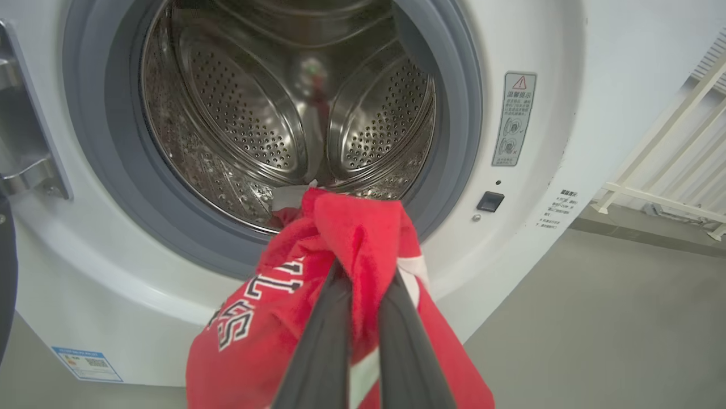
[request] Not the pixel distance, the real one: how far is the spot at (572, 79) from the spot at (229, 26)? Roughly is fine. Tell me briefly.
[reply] I get 524 mm.
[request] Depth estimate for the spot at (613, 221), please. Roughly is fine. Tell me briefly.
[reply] 1348 mm or so.
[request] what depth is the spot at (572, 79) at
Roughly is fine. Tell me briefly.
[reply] Depth: 204 mm.
